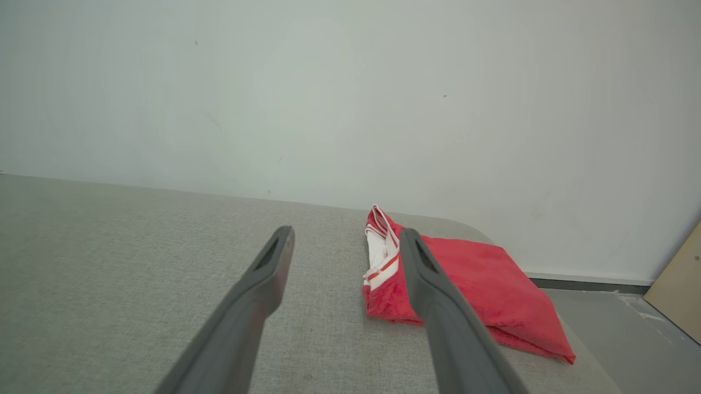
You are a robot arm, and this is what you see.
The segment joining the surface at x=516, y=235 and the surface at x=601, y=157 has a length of 30.9 centimetres.
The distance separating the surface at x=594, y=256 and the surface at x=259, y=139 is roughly 113.9 centimetres.
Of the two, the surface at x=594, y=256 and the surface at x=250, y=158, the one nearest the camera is the surface at x=250, y=158.
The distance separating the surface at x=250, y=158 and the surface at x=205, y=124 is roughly 13.2 centimetres.
